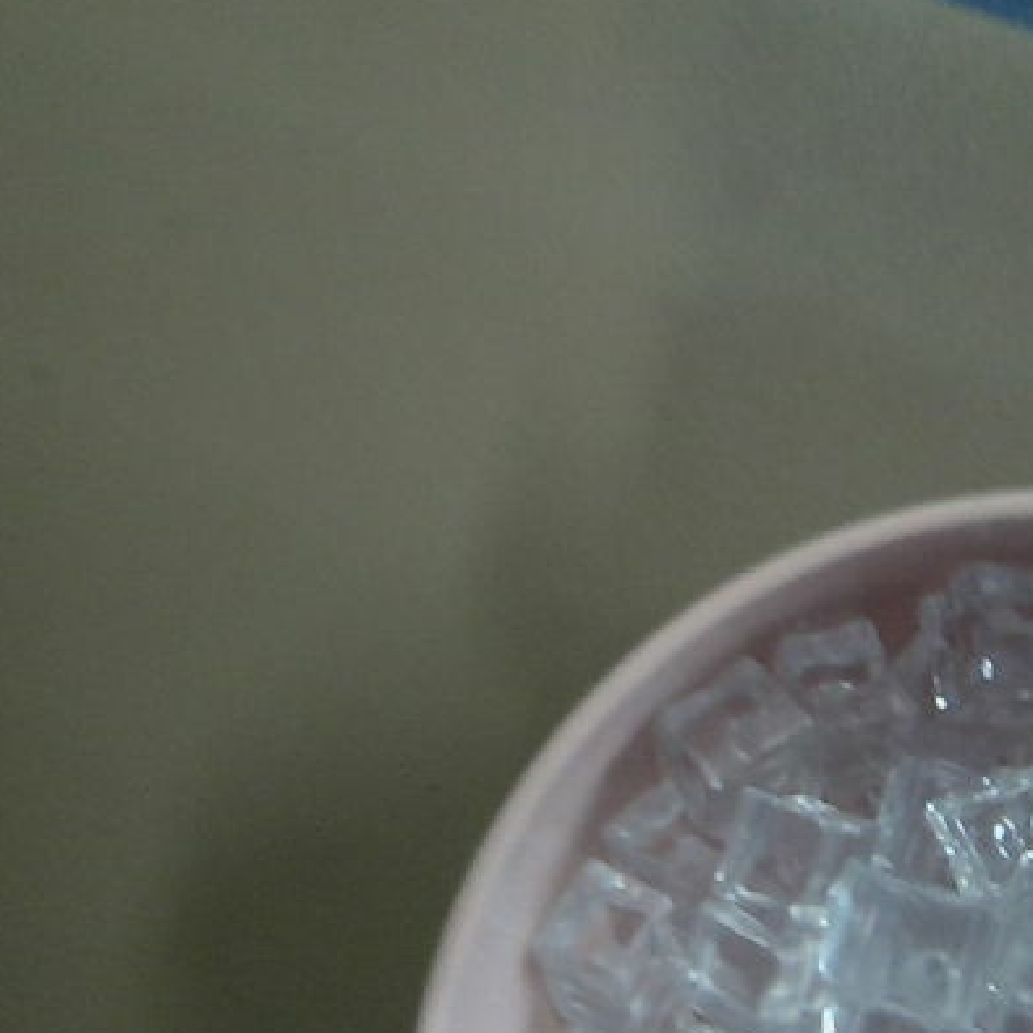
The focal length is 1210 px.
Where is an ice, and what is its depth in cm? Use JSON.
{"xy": [725, 736], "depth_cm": 23.3}
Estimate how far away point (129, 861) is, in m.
0.29
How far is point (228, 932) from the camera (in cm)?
28.5
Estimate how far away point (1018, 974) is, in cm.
21.6
